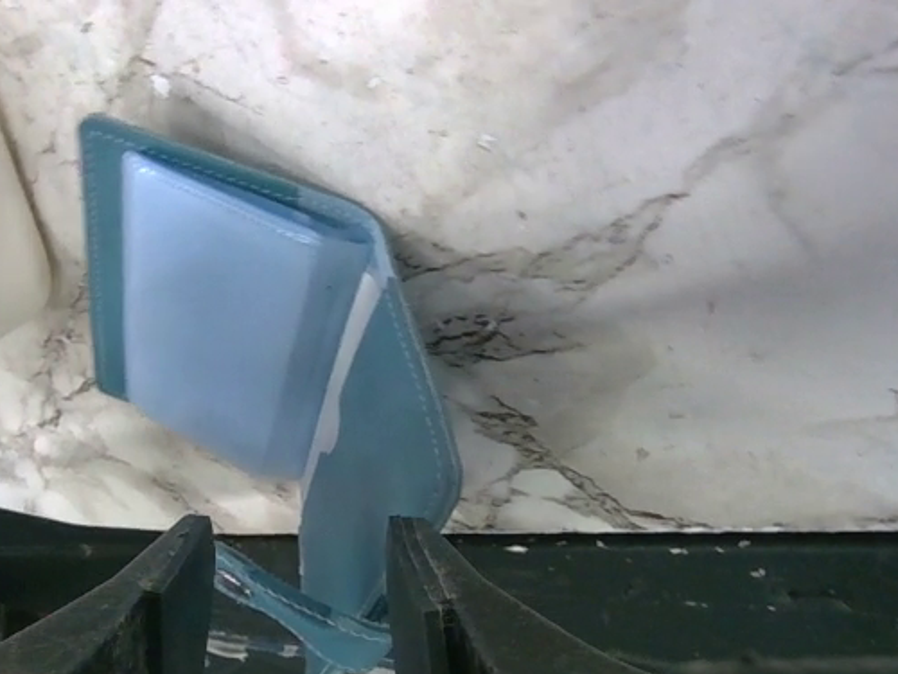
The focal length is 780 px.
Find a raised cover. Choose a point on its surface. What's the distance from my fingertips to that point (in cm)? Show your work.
Where the fingertips would meet: pixel (302, 533), depth: about 14.9 cm
Raised cover: pixel (370, 487), depth: about 18.1 cm
Forward = object depth - fingertip depth = 18.1 - 14.9 = 3.2 cm
Right of the fingertips: about 1.4 cm
Down from the fingertips: about -0.6 cm
Straight-line distance = sqrt(forward^2 + right^2 + down^2) = sqrt(3.2^2 + 1.4^2 + (-0.6)^2) = 3.5 cm
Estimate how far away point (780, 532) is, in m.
0.176
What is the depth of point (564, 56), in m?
0.143
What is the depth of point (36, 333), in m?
0.320
